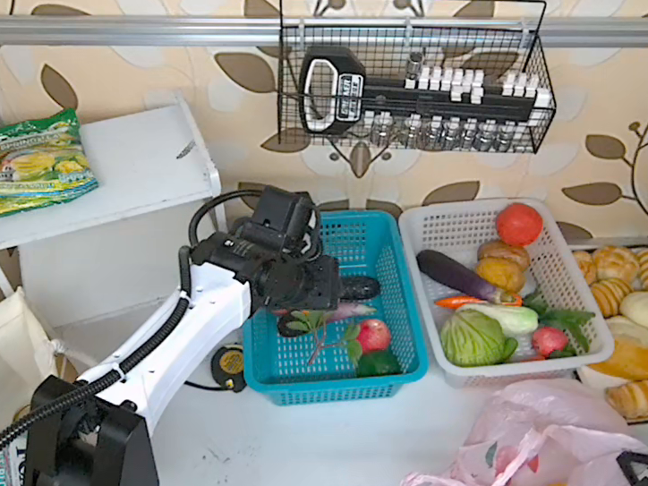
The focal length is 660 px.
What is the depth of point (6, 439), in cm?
45.4
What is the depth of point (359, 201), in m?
1.19
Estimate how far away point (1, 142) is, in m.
0.85
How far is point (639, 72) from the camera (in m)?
0.99
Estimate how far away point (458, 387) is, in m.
1.00
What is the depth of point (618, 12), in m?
0.92
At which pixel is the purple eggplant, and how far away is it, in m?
(456, 277), 1.128 m
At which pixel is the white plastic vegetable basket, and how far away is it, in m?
(457, 229), 1.164 m
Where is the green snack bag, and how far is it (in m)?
(33, 163), 0.809 m
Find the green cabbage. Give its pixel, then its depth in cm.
(466, 339), 97.7 cm
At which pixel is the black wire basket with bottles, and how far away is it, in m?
(361, 74), 0.831 m
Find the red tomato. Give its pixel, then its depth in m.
(518, 223), 1.112 m
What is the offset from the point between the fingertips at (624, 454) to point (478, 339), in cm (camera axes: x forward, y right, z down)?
24.5, -10.2, -11.6
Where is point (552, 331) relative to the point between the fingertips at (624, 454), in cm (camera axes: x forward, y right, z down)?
29.8, 2.7, -12.6
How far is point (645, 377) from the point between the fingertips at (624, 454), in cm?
32.6
